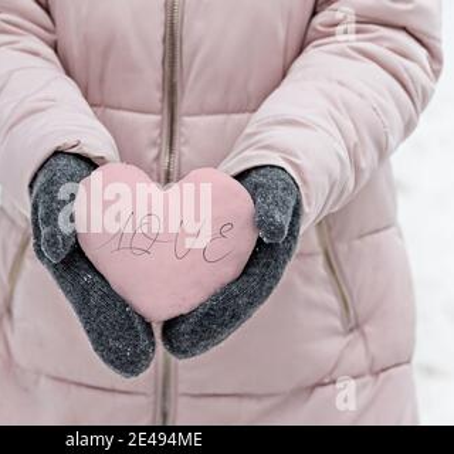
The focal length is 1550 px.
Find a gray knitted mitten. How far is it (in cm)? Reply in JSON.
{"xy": [81, 275], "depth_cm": 134.2}
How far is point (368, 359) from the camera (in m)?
1.63
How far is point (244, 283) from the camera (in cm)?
133.6
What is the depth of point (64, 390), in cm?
164.0
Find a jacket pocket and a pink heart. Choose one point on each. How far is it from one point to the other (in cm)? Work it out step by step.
Jacket pocket: pixel (336, 275), depth ≈ 158.5 cm
Pink heart: pixel (165, 236), depth ≈ 134.7 cm
Offset in the image plane ≈ 18.5 cm
Depth offset = 158.5 − 134.7 = 23.8 cm
Distance = √(offset in the image plane² + depth offset²) = √(18.5² + 23.8²) = 30.1 cm
